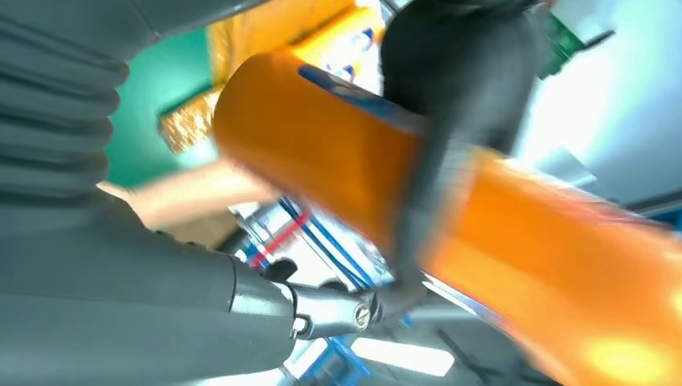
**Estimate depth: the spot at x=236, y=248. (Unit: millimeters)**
approx. 928 millimeters

